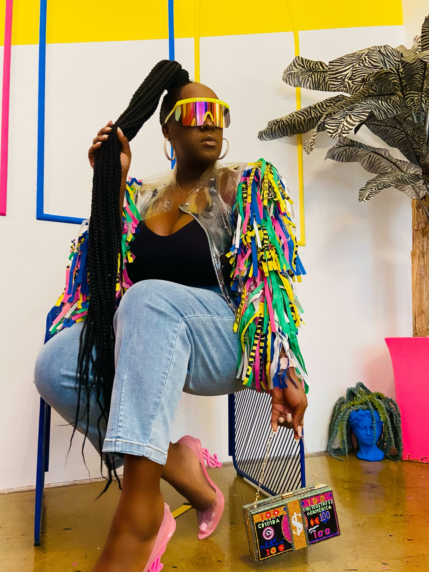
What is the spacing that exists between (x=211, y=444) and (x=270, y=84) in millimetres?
1602

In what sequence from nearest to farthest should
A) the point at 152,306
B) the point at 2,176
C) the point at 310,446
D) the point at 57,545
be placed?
the point at 152,306 → the point at 57,545 → the point at 2,176 → the point at 310,446

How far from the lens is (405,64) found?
5.70 ft

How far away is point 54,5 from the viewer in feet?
6.01

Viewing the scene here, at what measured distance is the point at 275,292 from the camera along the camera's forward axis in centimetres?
107

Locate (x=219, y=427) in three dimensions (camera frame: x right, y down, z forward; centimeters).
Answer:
(2, 56, 183)

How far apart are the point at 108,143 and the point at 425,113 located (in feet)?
4.38

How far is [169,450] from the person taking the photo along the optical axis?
3.70ft

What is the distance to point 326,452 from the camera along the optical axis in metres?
1.98

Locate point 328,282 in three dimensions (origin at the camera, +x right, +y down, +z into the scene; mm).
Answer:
(521, -17, 2126)

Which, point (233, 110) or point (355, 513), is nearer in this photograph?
point (355, 513)

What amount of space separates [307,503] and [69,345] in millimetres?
625

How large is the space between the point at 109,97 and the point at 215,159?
31.7 inches

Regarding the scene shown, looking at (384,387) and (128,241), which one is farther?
(384,387)

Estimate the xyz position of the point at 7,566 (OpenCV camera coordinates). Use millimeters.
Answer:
(-444, 602, 987)

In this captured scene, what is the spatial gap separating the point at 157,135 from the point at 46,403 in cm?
120

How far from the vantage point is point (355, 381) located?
2090 millimetres

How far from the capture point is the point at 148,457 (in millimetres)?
812

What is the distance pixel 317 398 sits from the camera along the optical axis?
2017mm

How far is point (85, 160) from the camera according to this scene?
1793mm

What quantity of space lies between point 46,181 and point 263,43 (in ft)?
3.90

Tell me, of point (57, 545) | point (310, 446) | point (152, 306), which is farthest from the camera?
point (310, 446)

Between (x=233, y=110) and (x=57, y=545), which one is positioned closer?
(x=57, y=545)
